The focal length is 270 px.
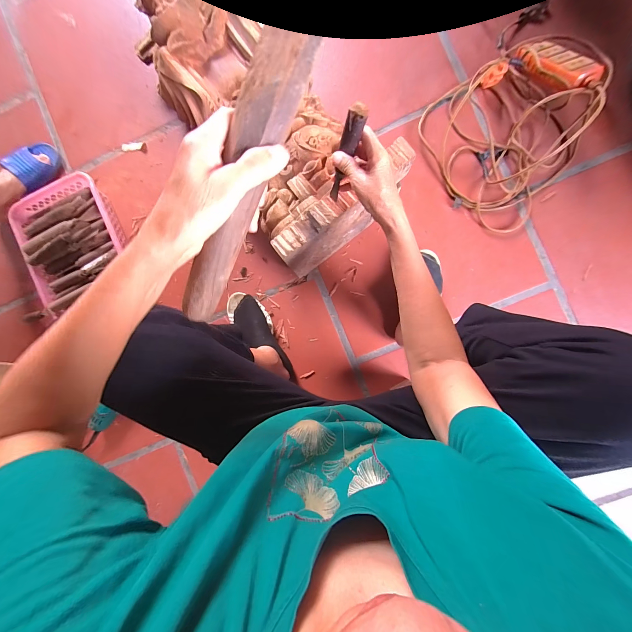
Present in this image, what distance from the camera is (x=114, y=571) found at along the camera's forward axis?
0.17 m

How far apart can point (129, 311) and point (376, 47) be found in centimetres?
85.6

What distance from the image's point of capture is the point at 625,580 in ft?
0.47

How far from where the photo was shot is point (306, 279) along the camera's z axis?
2.282 feet

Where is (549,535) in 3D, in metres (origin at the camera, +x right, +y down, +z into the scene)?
(0.144, 0.136, 0.167)

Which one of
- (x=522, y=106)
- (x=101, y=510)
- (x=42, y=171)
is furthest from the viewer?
(x=42, y=171)

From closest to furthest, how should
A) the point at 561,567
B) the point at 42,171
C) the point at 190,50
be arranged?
the point at 561,567 → the point at 190,50 → the point at 42,171

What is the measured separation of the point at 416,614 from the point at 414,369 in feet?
1.08

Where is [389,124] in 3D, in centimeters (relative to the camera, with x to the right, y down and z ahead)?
(17.9, -46.5, 65.9)

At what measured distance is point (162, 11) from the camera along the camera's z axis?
20.90 inches

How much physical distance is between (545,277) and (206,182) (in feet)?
2.47

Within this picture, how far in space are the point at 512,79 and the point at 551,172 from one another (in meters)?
0.23

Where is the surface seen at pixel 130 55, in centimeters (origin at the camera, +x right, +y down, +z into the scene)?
(-49.8, -69.9, 72.8)

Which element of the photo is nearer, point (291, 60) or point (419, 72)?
point (291, 60)

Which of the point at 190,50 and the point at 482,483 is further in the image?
the point at 190,50

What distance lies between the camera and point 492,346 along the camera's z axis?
14.30 inches

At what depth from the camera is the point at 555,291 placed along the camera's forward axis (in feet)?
2.11

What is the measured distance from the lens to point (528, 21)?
0.62 m

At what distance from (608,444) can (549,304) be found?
0.52m

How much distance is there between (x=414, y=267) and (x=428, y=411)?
18.8 centimetres

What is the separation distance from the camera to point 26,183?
71.0 centimetres

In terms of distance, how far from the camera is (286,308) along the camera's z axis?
69.6cm

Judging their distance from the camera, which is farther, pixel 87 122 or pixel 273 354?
pixel 87 122
